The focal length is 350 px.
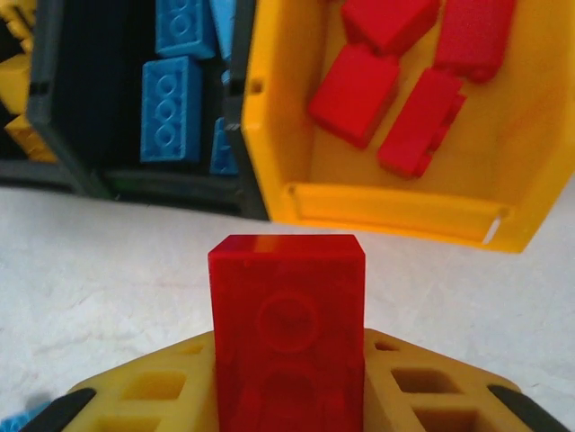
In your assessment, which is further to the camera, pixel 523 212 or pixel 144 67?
pixel 144 67

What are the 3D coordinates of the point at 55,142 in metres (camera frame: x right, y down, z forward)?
(-0.124, -0.041, 0.191)

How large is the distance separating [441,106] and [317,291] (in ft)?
0.440

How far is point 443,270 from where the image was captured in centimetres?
19.4

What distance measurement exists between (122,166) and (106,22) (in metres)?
0.084

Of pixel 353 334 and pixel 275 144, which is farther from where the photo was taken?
pixel 275 144

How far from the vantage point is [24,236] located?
0.296 m

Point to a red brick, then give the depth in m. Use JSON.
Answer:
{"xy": [287, 333], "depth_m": 0.070}

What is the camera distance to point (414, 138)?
16.7cm

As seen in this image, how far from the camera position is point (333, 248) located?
0.234 ft

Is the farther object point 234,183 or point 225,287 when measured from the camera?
point 234,183

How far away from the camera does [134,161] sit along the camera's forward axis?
9.24 inches

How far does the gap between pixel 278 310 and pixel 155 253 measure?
0.205 meters

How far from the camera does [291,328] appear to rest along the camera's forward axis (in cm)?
7.0

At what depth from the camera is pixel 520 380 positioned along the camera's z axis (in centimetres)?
18.1

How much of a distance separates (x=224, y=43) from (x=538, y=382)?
24.6cm

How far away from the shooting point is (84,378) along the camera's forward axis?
27.2 cm

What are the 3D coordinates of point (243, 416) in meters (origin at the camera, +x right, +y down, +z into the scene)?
(-0.008, 0.042, 0.073)
